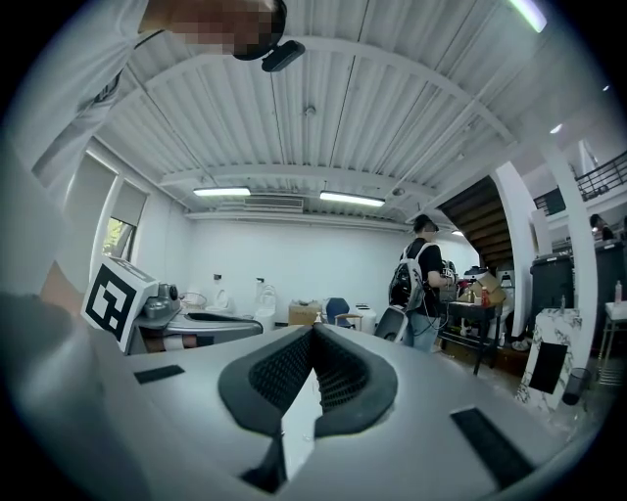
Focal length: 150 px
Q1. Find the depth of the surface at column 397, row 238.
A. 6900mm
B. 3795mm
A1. B

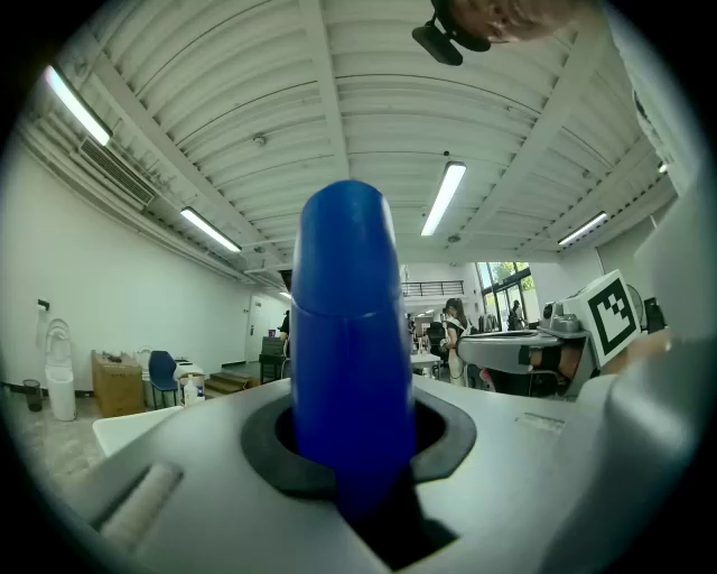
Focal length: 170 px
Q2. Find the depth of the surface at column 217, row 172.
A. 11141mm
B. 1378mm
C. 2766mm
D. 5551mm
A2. B

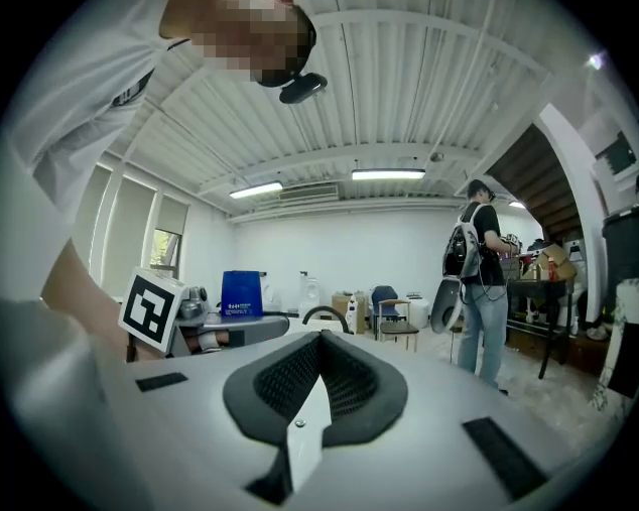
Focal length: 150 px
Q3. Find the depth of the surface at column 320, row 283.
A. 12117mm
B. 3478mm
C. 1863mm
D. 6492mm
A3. B

